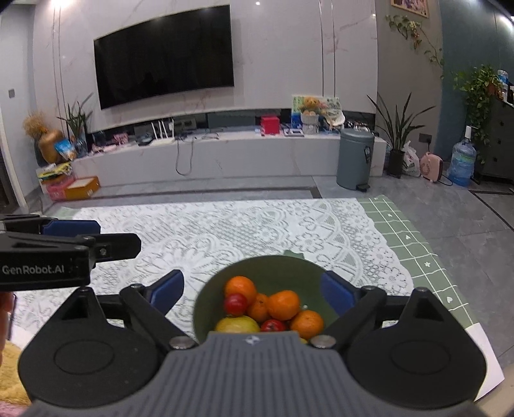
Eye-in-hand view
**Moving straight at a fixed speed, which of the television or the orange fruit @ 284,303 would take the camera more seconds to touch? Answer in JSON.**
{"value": "the television"}

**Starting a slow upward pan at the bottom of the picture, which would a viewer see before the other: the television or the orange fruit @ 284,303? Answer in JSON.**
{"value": "the orange fruit"}

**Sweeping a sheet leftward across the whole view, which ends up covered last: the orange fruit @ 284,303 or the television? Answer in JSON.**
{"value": "the television"}

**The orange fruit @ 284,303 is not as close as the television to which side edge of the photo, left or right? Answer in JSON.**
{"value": "left"}

